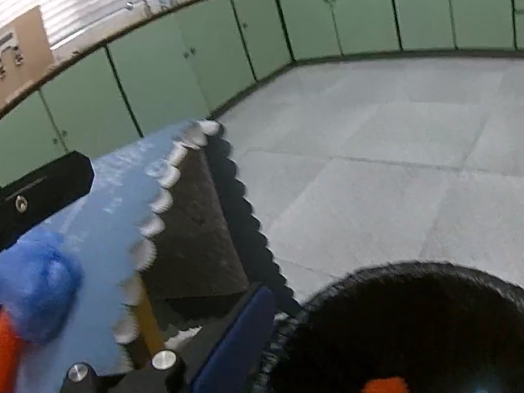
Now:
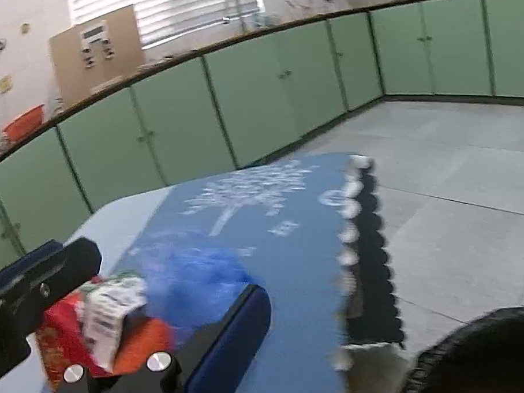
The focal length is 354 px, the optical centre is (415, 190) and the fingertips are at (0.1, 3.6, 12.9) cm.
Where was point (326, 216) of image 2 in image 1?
[148, 187]
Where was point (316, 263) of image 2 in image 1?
[124, 236]
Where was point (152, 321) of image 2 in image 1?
[1, 308]
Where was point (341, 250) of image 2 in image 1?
[149, 220]
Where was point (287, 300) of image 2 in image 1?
[96, 277]
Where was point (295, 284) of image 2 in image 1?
[105, 260]
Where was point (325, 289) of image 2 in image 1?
[123, 261]
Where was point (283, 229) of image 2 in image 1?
[112, 206]
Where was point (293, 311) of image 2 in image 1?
[97, 286]
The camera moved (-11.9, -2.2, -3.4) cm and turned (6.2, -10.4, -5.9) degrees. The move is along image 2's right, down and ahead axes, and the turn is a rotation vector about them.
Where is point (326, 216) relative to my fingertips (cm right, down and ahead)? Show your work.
Same point in image 1: (148, 187)
Lens distortion: too large to triangulate
Depth ≈ 34.9 cm
Right of the camera ≈ -9.0 cm
Down from the camera ≈ 2.6 cm
Offset = (right, down, depth) - fingertips = (-9.0, 2.6, 34.9) - (0.1, 3.6, 12.9) = (-9.1, -1.0, 22.0) cm
If I closed now, would that point be between the fingertips? no
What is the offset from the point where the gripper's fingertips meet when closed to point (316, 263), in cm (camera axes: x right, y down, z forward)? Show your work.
Same point in image 1: (124, 236)
Lens distortion: too large to triangulate
Depth ≈ 28.9 cm
Right of the camera ≈ -8.5 cm
Down from the camera ≈ 6.2 cm
Offset = (right, down, depth) - fingertips = (-8.5, 6.2, 28.9) - (0.1, 3.6, 12.9) = (-8.6, 2.6, 16.0) cm
If I closed now, would that point be between the fingertips? no
